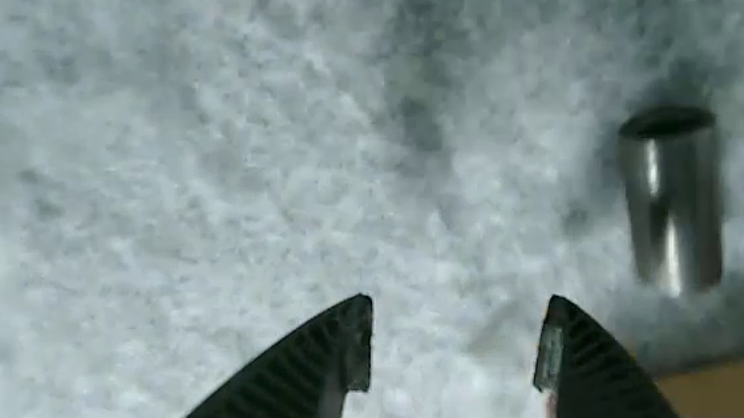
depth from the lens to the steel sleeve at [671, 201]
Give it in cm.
12.0
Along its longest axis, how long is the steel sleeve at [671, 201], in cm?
4.1
